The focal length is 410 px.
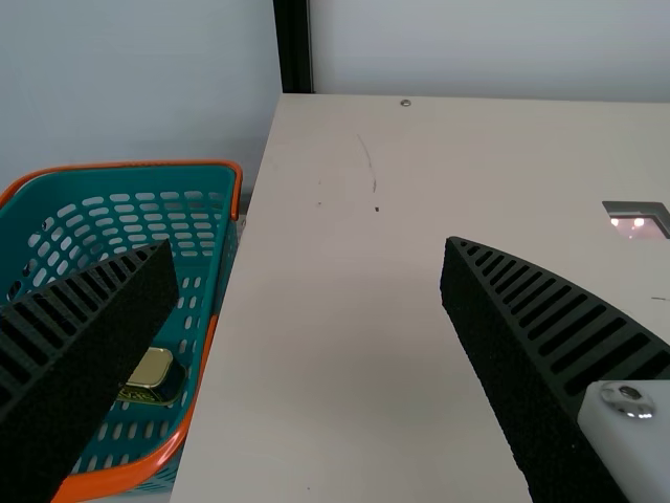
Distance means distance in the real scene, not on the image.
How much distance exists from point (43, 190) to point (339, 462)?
48.5cm

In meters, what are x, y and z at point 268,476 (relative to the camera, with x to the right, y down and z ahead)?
(-0.042, 0.144, 0.253)

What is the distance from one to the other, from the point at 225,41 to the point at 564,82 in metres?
0.479

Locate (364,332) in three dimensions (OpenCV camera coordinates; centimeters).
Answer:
(2.3, 6.8, 31.9)

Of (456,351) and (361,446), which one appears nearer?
(361,446)

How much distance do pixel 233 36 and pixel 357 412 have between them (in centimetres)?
50.9

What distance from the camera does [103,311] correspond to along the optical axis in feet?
0.302

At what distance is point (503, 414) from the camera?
0.092 meters

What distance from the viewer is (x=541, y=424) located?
76mm

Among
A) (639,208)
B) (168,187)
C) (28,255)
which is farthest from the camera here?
(168,187)

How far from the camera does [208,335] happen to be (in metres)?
0.340

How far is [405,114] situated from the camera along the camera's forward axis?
52.3 centimetres

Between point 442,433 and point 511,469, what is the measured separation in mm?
46

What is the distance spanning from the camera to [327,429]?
0.891 feet

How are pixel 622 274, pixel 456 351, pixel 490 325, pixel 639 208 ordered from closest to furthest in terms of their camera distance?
pixel 490 325 → pixel 456 351 → pixel 622 274 → pixel 639 208

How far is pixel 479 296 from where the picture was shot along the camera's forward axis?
0.336 ft

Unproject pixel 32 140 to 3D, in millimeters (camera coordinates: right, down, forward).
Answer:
(-516, -178, 689)

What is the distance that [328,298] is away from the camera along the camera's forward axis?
1.116 ft

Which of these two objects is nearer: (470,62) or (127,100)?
(470,62)

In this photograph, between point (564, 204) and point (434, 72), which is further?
point (434, 72)

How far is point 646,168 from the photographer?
45.2cm

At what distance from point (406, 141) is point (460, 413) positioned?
1.029 feet

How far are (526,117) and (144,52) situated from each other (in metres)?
0.529
